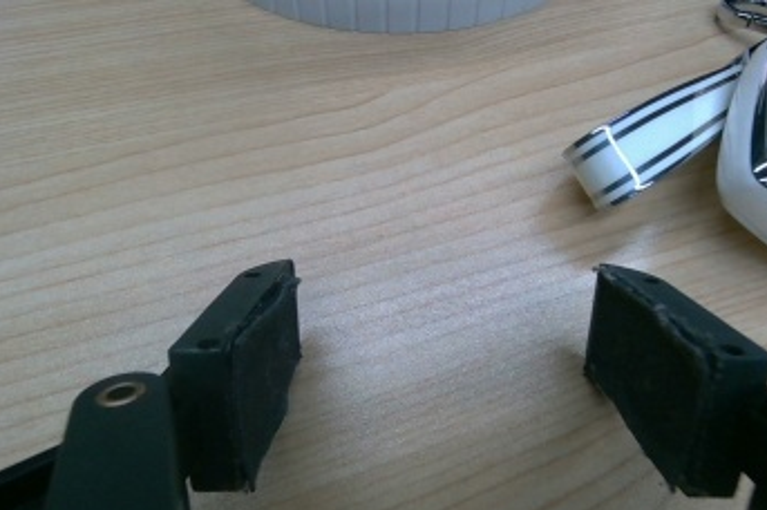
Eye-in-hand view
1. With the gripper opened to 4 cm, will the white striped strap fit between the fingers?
yes
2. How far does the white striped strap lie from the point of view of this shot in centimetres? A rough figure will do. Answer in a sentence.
Its depth is about 11 cm.
